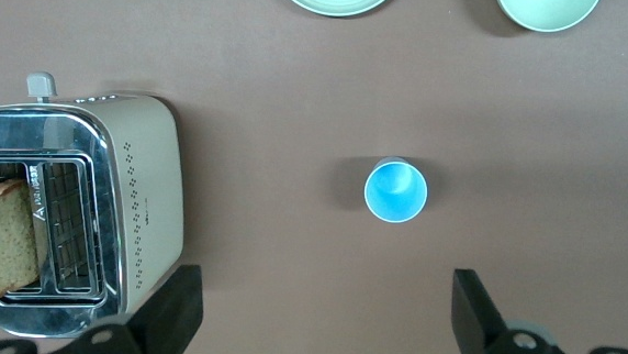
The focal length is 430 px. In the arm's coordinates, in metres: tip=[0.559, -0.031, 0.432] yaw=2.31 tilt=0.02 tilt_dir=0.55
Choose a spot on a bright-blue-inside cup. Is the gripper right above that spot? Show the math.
Bright-blue-inside cup: at (396, 187)
Going straight down, the gripper lands at: (349, 141)
Gap right in the image: about 0.066 m
Gap up in the image: about -0.064 m
Image right, in the arm's axes = (cos(yaw), sin(yaw)) = (cos(2.31), sin(2.31)) = (-0.674, 0.739)
Image up, in the arm's axes = (-sin(yaw), cos(yaw)) = (-0.739, -0.674)
Move = gap right * image right + gap up * image up = 0.066 * (-0.674, 0.739) + (-0.064) * (-0.739, -0.674) = (0.003, 0.092) m
Goal = tip + move = (0.559, -0.031) + (0.003, 0.092) = (0.562, 0.061) m
Length of the move = sqrt(0.003^2 + 0.092^2) = 0.092 m
Lined up (within 0.02 m)? 0.092 >= 0.02, so no
